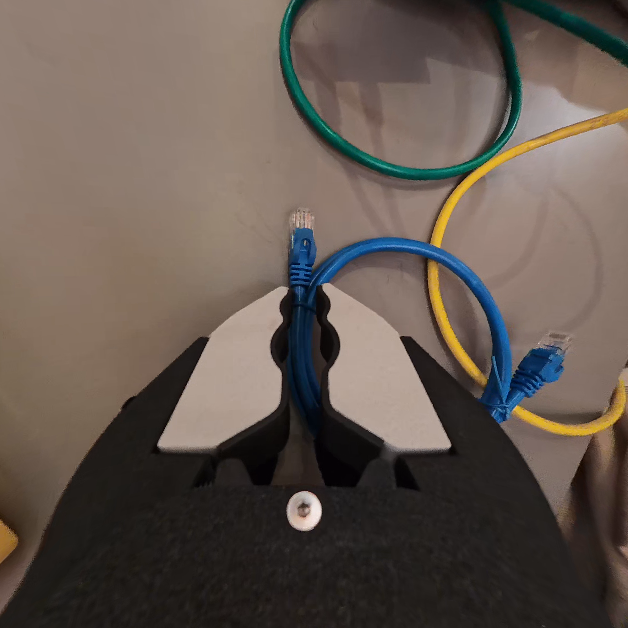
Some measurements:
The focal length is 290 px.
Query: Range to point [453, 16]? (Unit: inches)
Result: 7.7 inches
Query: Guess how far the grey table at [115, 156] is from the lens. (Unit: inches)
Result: 5.5 inches
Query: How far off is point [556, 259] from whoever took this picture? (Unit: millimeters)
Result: 191 millimeters
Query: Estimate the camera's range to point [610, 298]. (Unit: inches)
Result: 7.7 inches
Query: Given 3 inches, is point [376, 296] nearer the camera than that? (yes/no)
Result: no
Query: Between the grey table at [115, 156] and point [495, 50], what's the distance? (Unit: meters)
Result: 0.255 meters
